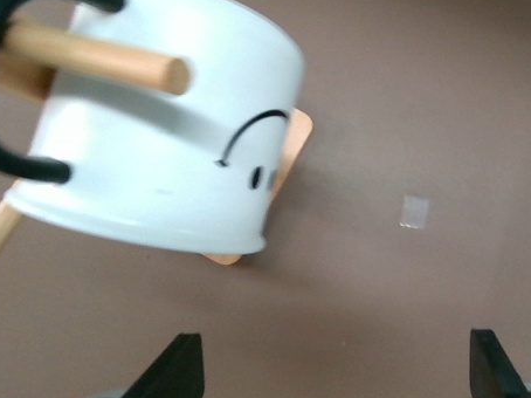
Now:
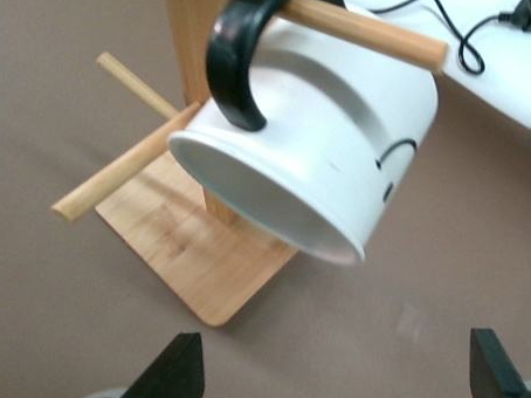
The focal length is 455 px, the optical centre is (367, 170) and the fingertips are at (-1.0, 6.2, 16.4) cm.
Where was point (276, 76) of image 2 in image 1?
[72, 106]
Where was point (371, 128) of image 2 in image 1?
[195, 130]
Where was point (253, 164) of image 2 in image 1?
[69, 221]
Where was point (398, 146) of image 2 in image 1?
[246, 129]
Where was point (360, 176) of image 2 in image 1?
[202, 185]
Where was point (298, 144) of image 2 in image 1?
[111, 183]
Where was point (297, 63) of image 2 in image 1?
[91, 83]
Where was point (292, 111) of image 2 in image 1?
[95, 147]
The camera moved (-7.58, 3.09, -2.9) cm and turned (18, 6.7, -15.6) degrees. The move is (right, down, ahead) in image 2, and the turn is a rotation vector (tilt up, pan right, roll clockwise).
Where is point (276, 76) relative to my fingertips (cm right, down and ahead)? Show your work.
Match in image 1: (72, 106)
Lens distortion: small
Without the rotation = (72, 106) rotated by (-18, -6.7, 15.6) degrees = (10, 159)
Disparity in x = 10 - 276 = -266 px
Pixels from centre = 10 - 367 = -357 px
Depth = (focal length × move right - pixels from centre × move ahead) / disparity = (455 × (-7.58) - (-357) × (-2.9)) / (-266) = (-3448.9 - 1035.3) / (-266) = -4484.2 / (-266) = 16.9 cm
Right of the camera = (x - centre x) × depth / focal length = (276 - 367) × 16.9 / 455 = -3.4 cm
Down from the camera = (y - centre y) × depth / focal length = (76 - 170) × 16.9 / 455 = -3.5 cm
From the fingertips = (right, down, depth) - fingertips = (-3.4, -3.5, 16.9) - (-1.0, 6.2, 16.4) = (-2.4, -9.7, 0.5) cm
Is that point where the fingertips would close? no
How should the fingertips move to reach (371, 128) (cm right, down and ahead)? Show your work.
Match in image 1: (195, 130)
Lens distortion: small
Without the rotation = (195, 130) rotated by (-18, -6.7, 15.6) degrees = (129, 219)
Disparity in x = 129 - 371 = -242 px
Pixels from centre = 129 - 367 = -238 px
Depth = (focal length × move right - pixels from centre × move ahead) / disparity = (455 × (-7.58) - (-238) × (-2.9)) / (-242) = (-3448.9 - 690.2) / (-242) = -4139.1 / (-242) = 17.1 cm
Right of the camera = (x - centre x) × depth / focal length = (371 - 367) × 17.1 / 455 = 0.2 cm
Down from the camera = (y - centre y) × depth / focal length = (128 - 170) × 17.1 / 455 = -1.6 cm
From the fingertips = (right, down, depth) - fingertips = (0.2, -1.6, 17.1) - (-1.0, 6.2, 16.4) = (1.2, -7.8, 0.7) cm
Is that point where the fingertips would close? no
